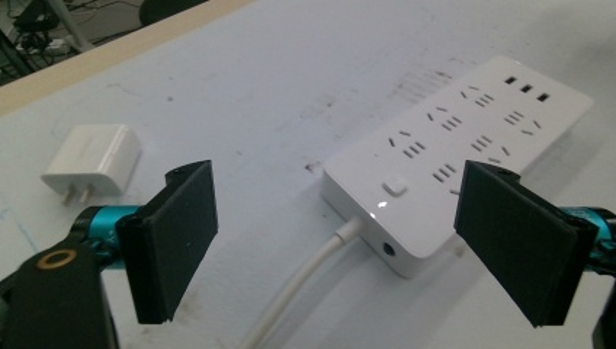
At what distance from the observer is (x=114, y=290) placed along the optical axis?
18.8cm

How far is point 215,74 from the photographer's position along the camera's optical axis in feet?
1.05

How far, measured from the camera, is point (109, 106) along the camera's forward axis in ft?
0.95

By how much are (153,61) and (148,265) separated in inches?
12.92

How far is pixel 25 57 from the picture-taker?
4.680 ft

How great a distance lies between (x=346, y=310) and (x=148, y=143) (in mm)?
204

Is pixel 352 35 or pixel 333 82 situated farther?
pixel 352 35

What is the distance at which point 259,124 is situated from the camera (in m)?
0.28

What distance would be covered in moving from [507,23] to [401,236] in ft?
1.16

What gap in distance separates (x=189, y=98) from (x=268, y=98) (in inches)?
2.94

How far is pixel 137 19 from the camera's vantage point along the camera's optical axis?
165.8 centimetres

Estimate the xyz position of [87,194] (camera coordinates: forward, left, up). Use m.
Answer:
(0.219, 0.154, -0.014)

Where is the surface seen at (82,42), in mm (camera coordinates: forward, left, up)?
(1463, 1058, 616)

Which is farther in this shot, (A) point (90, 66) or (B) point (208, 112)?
(A) point (90, 66)

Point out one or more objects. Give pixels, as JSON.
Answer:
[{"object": "strip", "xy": [458, 156]}]

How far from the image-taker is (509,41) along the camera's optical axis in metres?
0.36

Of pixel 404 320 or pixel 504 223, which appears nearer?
pixel 504 223

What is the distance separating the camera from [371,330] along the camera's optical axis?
17.4 cm
